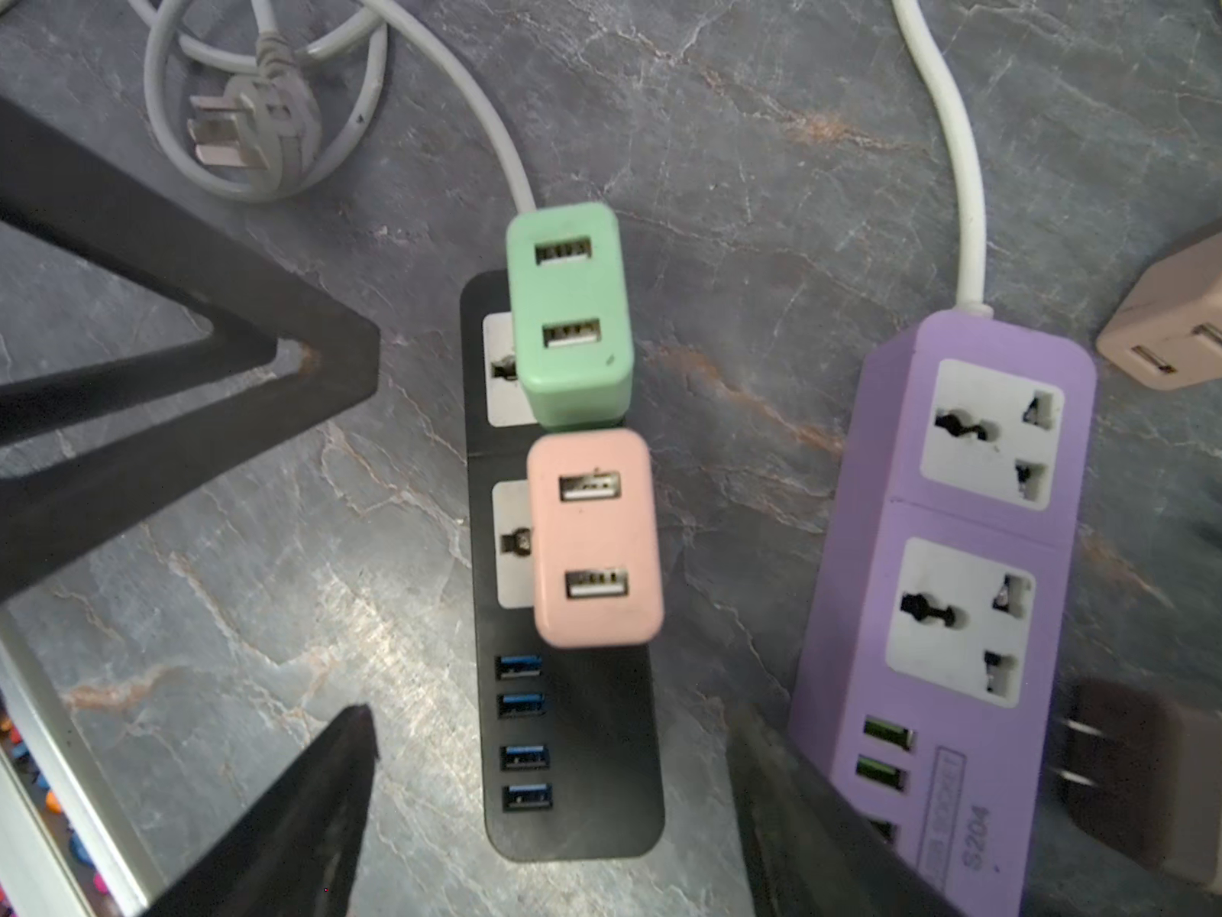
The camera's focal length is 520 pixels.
Starting a slow downward pan at the top of the picture, which would a viewer see before the other: the green plug at pixel <571, 318> or the pink plug at pixel <594, 539>?
[A] the pink plug [B] the green plug
[B]
Were the wrist camera rolled upside down about its lens axis, would the pink plug at pixel <594, 539> show up to the left or right of the purple strip at pixel <952, 556>?
[A] right [B] left
[A]
If a scanner moves across this frame right to left, which of the black socket strip at pixel <571, 826> or the purple strip at pixel <952, 556> gets scanned earlier?
[A] the purple strip [B] the black socket strip
[A]
